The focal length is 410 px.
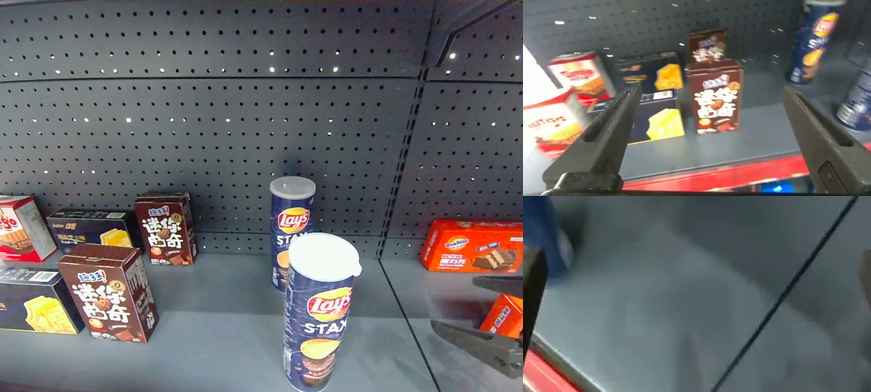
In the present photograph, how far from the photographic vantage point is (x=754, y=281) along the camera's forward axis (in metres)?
0.321

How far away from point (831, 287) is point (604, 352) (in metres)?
0.180

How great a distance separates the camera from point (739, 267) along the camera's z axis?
326mm

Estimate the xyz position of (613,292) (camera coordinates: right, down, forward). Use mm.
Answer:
(-64, -1, 308)

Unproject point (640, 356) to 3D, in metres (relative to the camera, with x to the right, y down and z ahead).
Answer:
(-0.040, 0.044, 0.288)

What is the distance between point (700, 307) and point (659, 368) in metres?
0.055

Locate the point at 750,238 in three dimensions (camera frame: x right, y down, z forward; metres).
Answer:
(0.044, -0.045, 0.339)

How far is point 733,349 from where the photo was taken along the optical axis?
0.972ft

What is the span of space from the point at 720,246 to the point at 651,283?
0.066 meters

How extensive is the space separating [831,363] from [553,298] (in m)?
0.208

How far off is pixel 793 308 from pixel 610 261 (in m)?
0.145

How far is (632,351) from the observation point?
28.9 cm

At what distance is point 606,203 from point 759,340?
0.560 ft

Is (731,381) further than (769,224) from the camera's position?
No

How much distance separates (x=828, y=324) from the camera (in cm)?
31.1

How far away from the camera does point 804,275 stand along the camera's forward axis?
32.8 cm

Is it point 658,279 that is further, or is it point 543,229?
point 658,279

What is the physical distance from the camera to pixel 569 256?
30.8cm

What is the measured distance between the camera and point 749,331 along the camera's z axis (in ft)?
0.994

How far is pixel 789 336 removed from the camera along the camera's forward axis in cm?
30.4

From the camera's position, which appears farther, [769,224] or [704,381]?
[769,224]
